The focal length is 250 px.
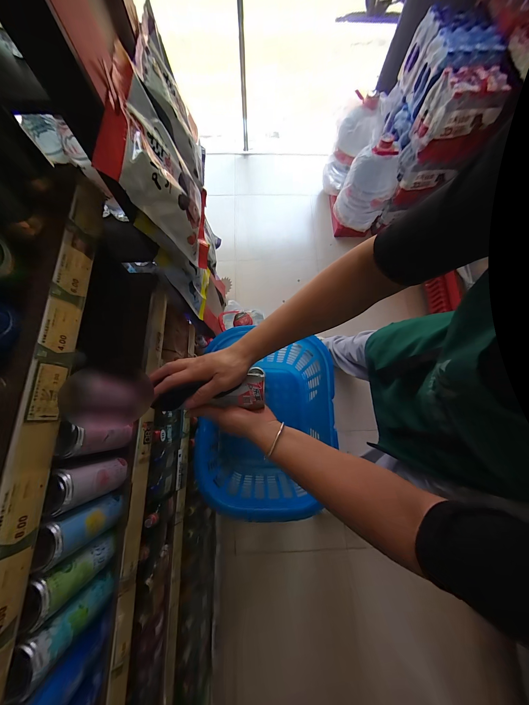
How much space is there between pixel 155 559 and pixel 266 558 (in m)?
0.697

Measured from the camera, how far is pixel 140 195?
0.320 metres

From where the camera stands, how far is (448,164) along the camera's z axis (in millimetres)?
1174

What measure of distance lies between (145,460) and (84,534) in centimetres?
14.1

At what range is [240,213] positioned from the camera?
5.555 ft

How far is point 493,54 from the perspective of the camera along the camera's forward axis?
3.260 feet

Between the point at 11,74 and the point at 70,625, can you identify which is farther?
the point at 11,74

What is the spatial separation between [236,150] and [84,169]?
6.732 ft

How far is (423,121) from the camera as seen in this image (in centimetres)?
109.2

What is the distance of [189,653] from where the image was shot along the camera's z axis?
2.249 feet

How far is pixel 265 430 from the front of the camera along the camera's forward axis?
0.349 m

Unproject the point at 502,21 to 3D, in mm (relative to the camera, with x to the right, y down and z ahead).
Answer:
(1018, -1416, 1052)

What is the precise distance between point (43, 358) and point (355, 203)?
160.3 cm

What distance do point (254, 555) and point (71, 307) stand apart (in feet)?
4.083

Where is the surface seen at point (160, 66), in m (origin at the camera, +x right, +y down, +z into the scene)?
(-0.174, -0.477, 0.411)

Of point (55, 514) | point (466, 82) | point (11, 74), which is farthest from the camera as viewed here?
point (466, 82)

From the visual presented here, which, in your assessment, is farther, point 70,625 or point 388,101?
point 388,101

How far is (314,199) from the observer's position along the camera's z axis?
5.737 ft

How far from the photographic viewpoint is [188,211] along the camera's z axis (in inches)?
15.82

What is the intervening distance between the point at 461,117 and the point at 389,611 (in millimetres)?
2570

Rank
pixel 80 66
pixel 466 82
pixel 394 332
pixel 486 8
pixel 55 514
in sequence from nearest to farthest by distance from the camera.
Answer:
1. pixel 80 66
2. pixel 55 514
3. pixel 394 332
4. pixel 466 82
5. pixel 486 8

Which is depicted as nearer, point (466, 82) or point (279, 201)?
point (466, 82)

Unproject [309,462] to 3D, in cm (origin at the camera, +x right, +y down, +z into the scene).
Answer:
(6.1, 14.9, 33.2)
